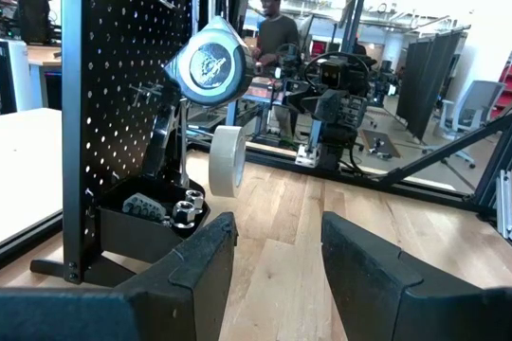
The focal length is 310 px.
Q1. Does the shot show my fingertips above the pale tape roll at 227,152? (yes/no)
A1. No.

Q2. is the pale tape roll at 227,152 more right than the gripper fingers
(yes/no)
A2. No.

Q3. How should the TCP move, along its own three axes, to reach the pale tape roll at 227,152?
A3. Left 0.049 m, down 0.069 m, forward 0.331 m.

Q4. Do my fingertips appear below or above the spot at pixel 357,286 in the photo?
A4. Above.

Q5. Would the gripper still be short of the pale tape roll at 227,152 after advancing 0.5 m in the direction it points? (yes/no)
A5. No.

